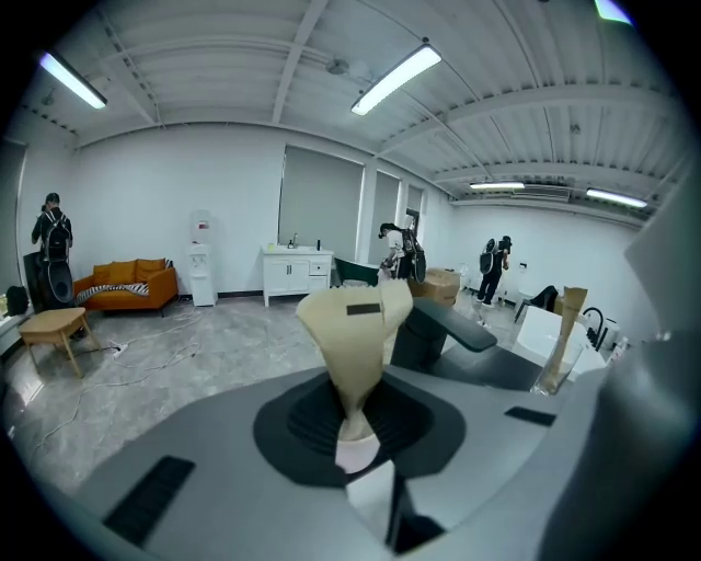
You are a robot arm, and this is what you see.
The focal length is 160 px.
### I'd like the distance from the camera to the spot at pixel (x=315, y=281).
It's about 2.45 m away.

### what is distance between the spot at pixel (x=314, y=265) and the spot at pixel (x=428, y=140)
It's about 2.86 m.

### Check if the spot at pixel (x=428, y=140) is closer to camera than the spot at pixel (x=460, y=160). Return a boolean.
true

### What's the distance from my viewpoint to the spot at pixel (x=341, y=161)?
Roughly 2.69 m.

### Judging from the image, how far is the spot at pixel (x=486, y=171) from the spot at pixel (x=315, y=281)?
Roughly 3.73 m in a straight line.

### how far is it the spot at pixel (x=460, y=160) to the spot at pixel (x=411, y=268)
2.55 m or so.

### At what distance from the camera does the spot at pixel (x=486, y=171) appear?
2.23 m or so.

